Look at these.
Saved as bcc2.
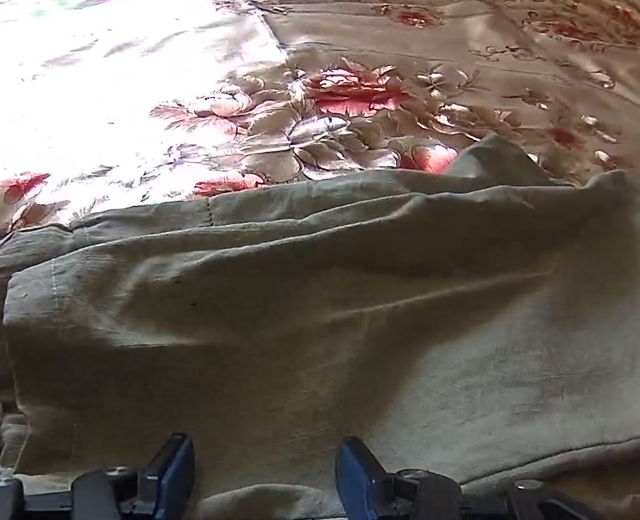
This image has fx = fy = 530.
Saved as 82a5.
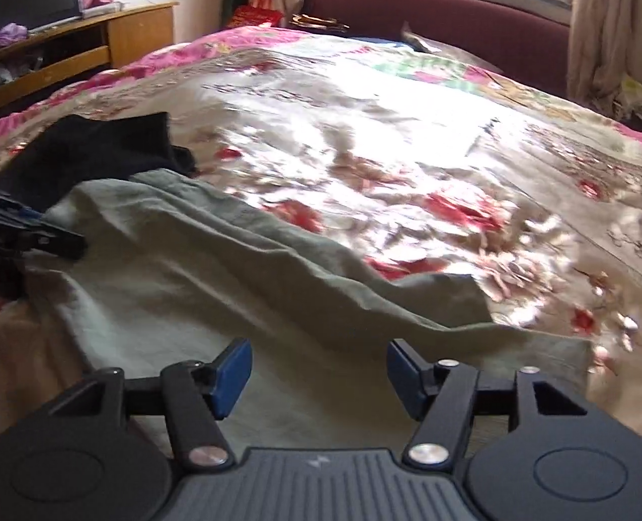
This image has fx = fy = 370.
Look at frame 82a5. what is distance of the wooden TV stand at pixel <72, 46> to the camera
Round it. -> About 102cm from the camera.
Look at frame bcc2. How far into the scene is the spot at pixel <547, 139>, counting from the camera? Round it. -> 39cm or so.
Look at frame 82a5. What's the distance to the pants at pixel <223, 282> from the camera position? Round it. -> The pants at pixel <223, 282> sits about 23cm away.
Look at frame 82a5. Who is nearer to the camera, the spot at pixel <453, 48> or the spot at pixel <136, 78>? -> Should be the spot at pixel <136, 78>.
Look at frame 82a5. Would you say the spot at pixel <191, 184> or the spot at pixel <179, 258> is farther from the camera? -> The spot at pixel <191, 184>, I'd say.
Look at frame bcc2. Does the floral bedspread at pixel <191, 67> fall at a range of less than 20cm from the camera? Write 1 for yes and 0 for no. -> 0
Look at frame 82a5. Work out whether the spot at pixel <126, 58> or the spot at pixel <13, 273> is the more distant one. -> The farther one is the spot at pixel <126, 58>.
